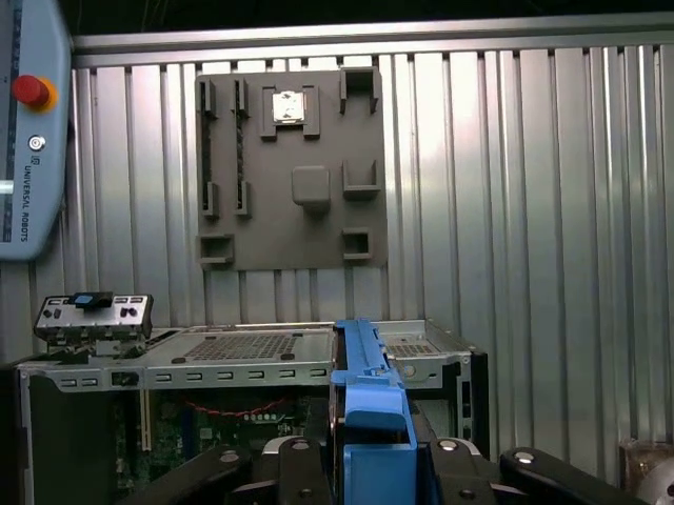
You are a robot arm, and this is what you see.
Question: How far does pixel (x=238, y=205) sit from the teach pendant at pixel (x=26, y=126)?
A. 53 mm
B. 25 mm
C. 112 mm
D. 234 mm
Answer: D

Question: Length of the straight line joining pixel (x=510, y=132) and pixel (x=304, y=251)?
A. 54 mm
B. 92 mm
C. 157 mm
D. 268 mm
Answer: D

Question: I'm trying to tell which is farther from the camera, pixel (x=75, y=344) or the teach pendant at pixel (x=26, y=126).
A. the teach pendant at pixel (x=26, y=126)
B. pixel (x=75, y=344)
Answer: A

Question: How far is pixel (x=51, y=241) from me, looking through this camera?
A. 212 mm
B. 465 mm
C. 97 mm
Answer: B

